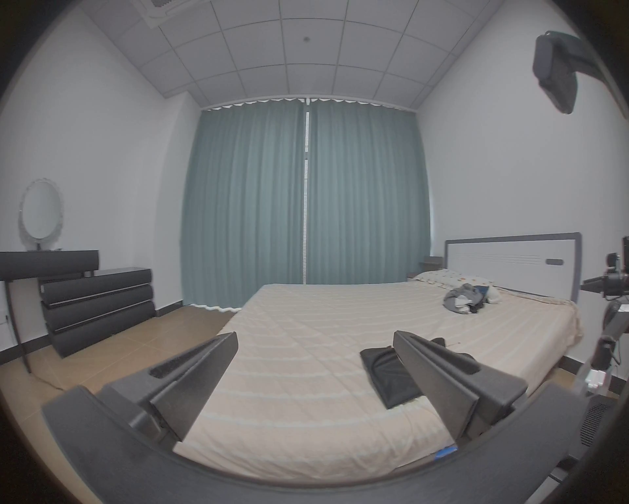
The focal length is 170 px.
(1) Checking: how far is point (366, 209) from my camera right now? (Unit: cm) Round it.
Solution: 197 centimeters
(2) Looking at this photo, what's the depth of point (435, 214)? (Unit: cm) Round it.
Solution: 190 centimeters
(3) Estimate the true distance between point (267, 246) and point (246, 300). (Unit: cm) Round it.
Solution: 70 centimeters
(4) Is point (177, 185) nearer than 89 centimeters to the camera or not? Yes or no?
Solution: no
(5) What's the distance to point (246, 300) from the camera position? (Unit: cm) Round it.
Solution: 194 centimeters
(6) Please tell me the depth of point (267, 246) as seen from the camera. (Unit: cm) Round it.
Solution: 194 centimeters
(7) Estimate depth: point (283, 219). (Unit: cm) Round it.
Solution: 194 centimeters
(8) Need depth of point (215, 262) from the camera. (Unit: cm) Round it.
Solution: 191 centimeters
